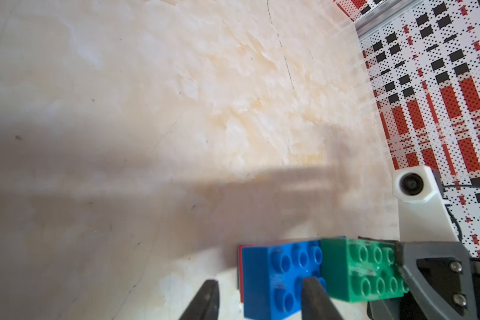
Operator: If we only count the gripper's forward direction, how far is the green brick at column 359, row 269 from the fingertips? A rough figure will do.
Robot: ~3 cm.
